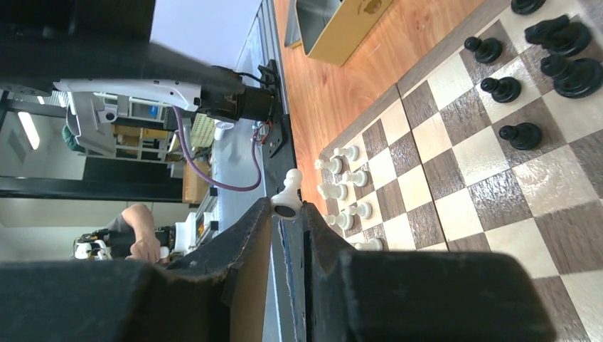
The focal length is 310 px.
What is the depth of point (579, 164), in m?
0.153
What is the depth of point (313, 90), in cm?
46.6
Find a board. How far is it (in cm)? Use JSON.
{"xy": [463, 194], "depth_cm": 20.6}
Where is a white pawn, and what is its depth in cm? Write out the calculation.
Position in the image: (348, 152)
Endpoints: (334, 153), (358, 153)
Span in pixels = 358 - 334 = 24 px
True span ~ 2.5 cm
Distance = focal length * true span / span in pixels = 310 * 2.5 / 24 = 32.3 cm
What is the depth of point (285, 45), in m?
0.548
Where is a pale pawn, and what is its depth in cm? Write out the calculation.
Position in the image: (331, 165)
Endpoints: (314, 166), (342, 166)
Span in pixels = 342 - 314 = 28 px
True span ~ 3.1 cm
Distance = focal length * true span / span in pixels = 310 * 3.1 / 28 = 34.3 cm
